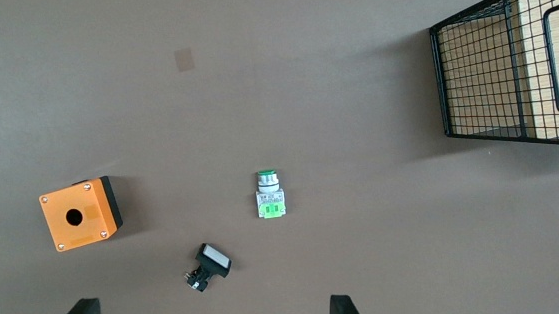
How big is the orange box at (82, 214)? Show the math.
Physical size: about 7.7 cm
Edges: (72, 185), (92, 242)
Size in the image = sqrt((92 - 72)^2 + (242 - 185)^2) = 60 px
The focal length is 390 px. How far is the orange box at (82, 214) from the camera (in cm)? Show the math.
Distance from the camera = focal length * physical size / size in the image = 390 * 7.7 / 60 = 50.0 cm
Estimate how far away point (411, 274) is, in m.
0.57
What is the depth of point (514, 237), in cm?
56.9
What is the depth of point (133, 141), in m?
0.55
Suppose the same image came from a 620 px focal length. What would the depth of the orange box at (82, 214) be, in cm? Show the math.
Distance from the camera = focal length * physical size / size in the image = 620 * 7.7 / 60 = 79.6 cm
